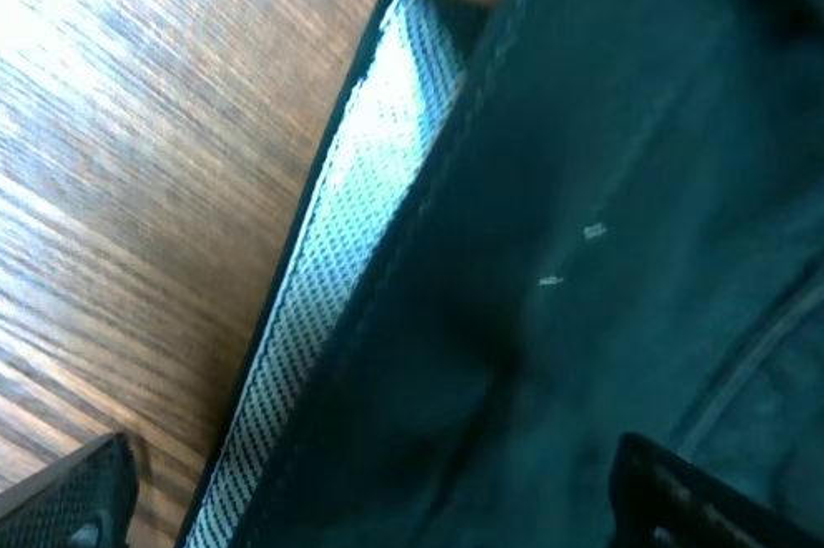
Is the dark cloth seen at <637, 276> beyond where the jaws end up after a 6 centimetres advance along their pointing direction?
No
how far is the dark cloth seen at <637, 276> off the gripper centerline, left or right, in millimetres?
About 58 millimetres to the right, I think.
